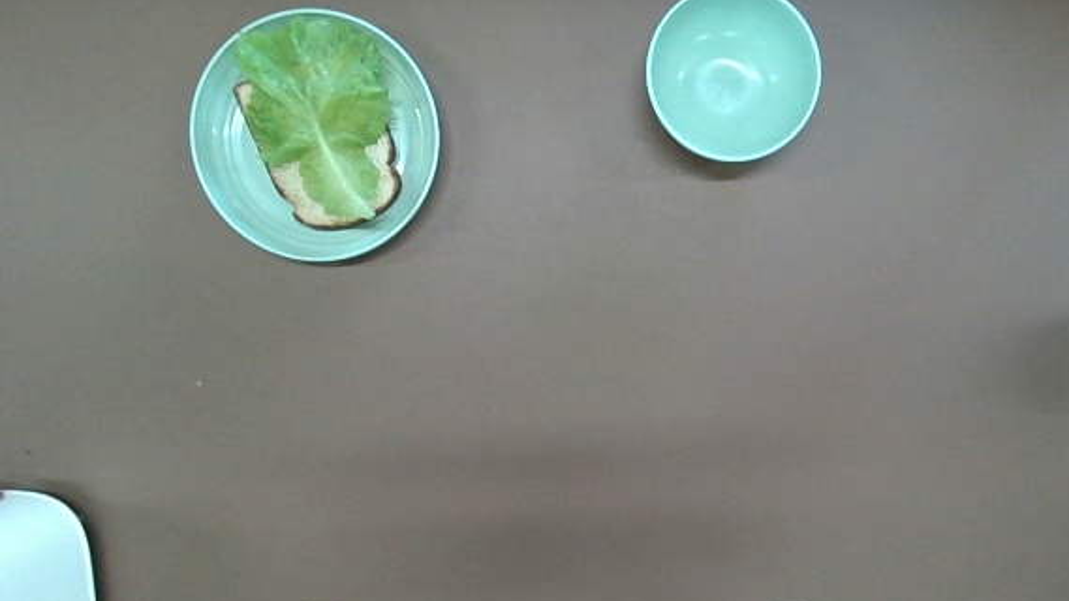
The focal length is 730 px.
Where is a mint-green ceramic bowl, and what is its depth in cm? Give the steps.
Location: (733, 55)
Endpoints: (647, 71), (820, 71)
Apparent size = 820 − 647 = 173 px
Actual size ≈ 13.3 cm
Distance from the camera = focal length × actual size / apparent size = 730 × 13.3 / 173 = 56.1 cm
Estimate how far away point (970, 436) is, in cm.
63.8
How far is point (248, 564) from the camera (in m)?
0.637
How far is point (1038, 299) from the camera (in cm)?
62.8
